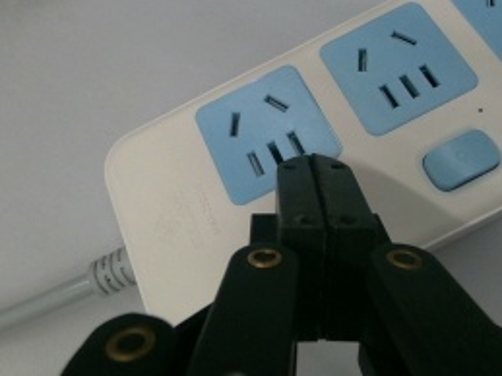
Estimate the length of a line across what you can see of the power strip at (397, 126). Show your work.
True size ≈ 6.9 cm
Opposite edges: (345, 23), (452, 236)
Size in pixels = √((452 − 345)² + (236 − 23)²) = 238 px
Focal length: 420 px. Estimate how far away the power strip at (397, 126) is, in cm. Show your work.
Depth = focal length × true size / size in pixels = 420 × 6.9 / 238 = 12.2 cm
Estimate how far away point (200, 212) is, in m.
0.116
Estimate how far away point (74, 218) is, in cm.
15.5
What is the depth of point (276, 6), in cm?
17.1
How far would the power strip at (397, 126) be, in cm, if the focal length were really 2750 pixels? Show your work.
Depth = focal length × true size / size in pixels = 2750 × 6.9 / 238 = 79.7 cm
